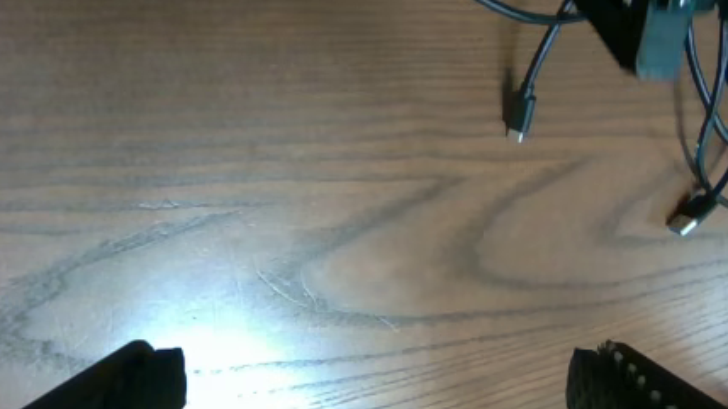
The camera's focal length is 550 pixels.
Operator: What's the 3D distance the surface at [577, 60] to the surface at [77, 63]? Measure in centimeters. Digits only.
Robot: 24.5
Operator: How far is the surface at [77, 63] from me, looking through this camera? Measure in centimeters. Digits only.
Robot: 21.6
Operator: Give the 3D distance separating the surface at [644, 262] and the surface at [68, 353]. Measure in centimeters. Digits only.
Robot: 31.4
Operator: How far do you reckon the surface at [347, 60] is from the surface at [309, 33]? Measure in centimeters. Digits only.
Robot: 2.1
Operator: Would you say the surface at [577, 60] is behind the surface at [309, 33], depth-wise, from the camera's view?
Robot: yes
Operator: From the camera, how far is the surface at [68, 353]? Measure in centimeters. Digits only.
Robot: 23.3
